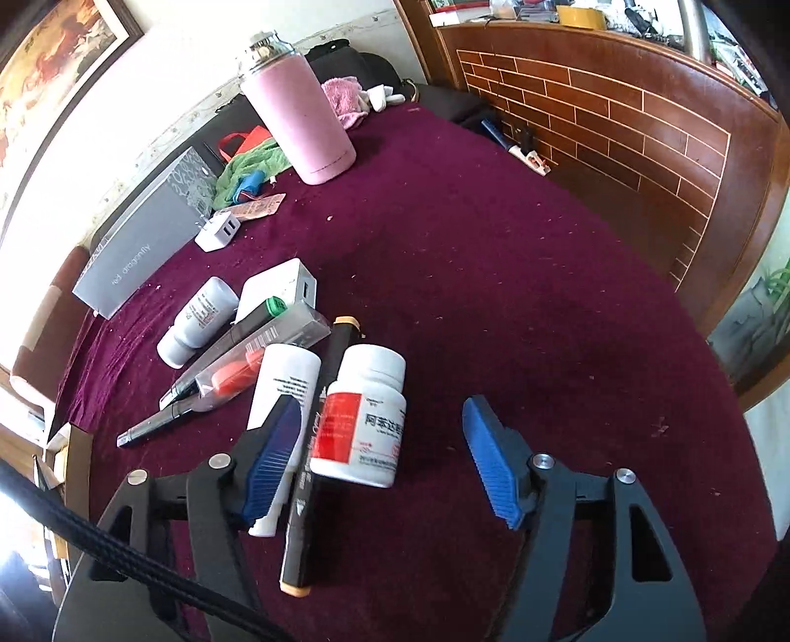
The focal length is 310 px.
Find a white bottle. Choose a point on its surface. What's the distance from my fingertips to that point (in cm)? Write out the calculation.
Where the fingertips would meet: at (381, 408), depth ≈ 12.9 cm
White bottle: at (360, 428), depth ≈ 10.8 cm
Forward = object depth - fingertip depth = 10.8 - 12.9 = -2.1 cm
Right of the fingertips ≈ -0.8 cm
Down from the fingertips ≈ 0.2 cm
Distance = sqrt(forward^2 + right^2 + down^2) = sqrt((-2.1)^2 + (-0.8)^2 + 0.2^2) = 2.3 cm
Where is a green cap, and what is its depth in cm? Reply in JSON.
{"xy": [275, 306], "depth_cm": 16.1}
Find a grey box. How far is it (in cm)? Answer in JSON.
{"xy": [171, 210], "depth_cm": 32.1}
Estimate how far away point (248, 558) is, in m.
0.117
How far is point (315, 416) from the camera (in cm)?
13.6
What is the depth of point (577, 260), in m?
0.140
